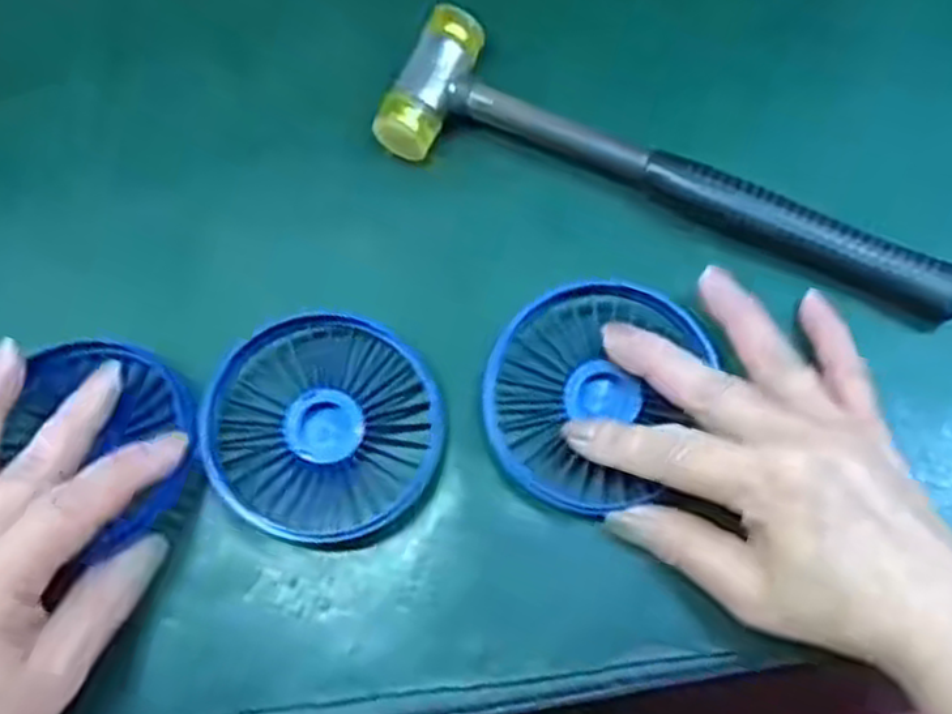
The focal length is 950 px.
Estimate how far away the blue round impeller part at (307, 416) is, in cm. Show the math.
Edge pixels: (198, 433), (446, 433)
True size ≈ 9.6 cm
Size in the image = 446 - 198 = 248 px
Depth = focal length × true size / size in the image = 950 × 9.6 / 248 = 36.8 cm
